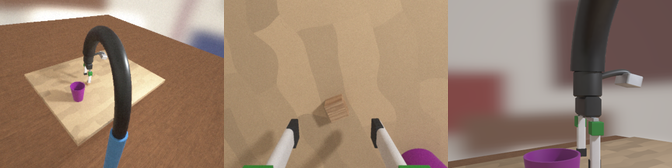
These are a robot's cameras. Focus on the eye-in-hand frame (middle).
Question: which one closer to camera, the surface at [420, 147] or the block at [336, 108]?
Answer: block at [336, 108]

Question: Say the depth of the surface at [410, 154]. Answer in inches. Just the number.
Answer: 9.0

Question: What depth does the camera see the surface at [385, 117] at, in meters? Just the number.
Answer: 0.223

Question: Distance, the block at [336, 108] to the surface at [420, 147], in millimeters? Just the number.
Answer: 139

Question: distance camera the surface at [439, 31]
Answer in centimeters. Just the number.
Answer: 19.0

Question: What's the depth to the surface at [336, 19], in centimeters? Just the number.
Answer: 18.9

